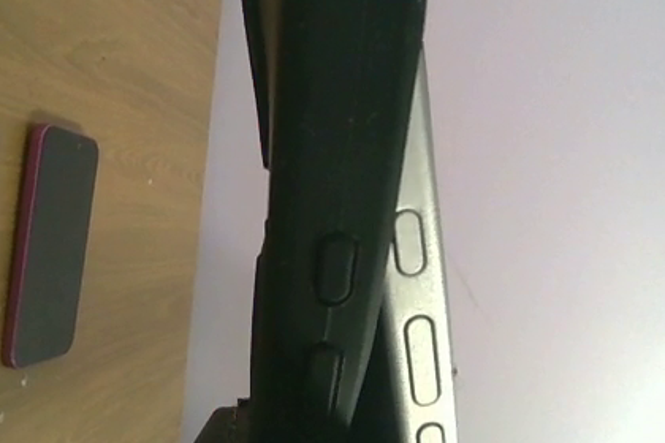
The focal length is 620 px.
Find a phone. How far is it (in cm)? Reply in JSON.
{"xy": [54, 247], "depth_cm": 38.5}
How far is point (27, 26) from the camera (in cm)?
34.9
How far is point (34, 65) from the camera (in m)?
0.359
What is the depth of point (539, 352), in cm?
70.4
